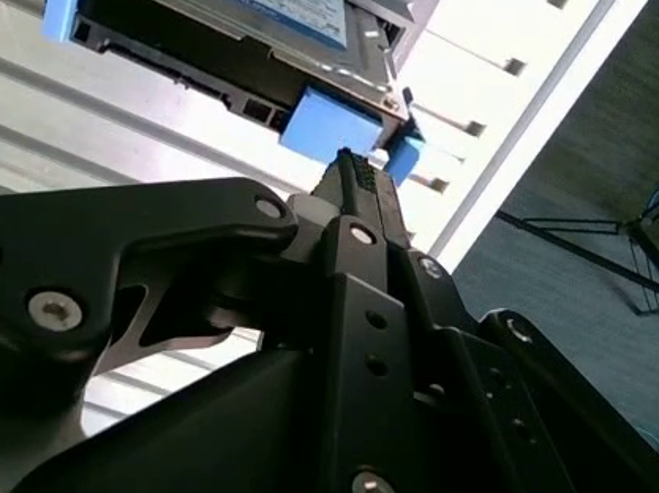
- est. distance the point at column 201, row 57 to the disk at column 226, row 8: 0.019m
- the point at column 615, row 364 z distance from camera: 1.545m
- the rails at column 329, row 119 depth: 0.186m
